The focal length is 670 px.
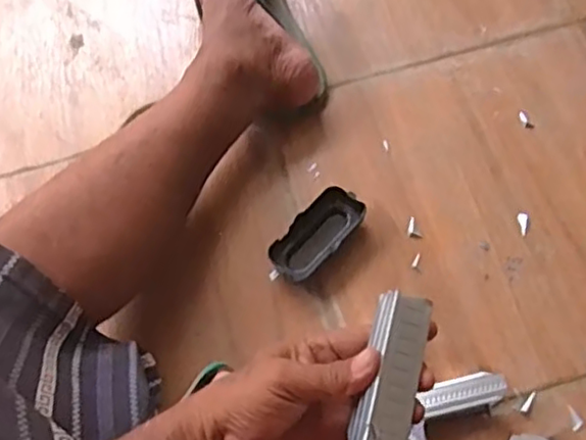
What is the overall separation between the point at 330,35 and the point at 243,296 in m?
0.349

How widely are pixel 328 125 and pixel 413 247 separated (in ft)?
0.587

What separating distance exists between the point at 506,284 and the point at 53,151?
526 mm

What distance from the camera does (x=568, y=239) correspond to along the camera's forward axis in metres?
0.686

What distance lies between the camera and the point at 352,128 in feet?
2.519

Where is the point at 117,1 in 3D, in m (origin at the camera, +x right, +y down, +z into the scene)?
(-0.226, -0.282, 0.882)

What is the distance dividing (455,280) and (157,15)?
0.503 metres

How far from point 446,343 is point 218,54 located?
376mm

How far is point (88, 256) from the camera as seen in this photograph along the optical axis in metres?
0.580

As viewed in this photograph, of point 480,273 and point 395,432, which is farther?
point 480,273

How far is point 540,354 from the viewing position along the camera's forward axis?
63.6cm

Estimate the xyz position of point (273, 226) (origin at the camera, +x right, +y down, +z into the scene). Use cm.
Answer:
(-2.1, 0.7, 72.0)

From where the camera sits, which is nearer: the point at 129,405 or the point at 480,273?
the point at 129,405

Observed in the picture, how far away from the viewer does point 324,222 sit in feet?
2.296

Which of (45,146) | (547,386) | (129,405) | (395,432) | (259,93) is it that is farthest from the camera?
(45,146)

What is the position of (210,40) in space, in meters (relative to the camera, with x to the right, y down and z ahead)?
(-0.087, -0.191, 0.719)

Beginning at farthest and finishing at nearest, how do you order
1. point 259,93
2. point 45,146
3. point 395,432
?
point 45,146 > point 259,93 > point 395,432

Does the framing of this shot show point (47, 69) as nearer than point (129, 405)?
No

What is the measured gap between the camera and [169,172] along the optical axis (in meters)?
0.643

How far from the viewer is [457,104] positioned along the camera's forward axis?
77.0cm

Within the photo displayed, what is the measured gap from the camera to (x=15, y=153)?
78.8 centimetres

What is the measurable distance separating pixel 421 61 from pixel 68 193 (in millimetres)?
442

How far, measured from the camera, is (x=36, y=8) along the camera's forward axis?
88.7 centimetres
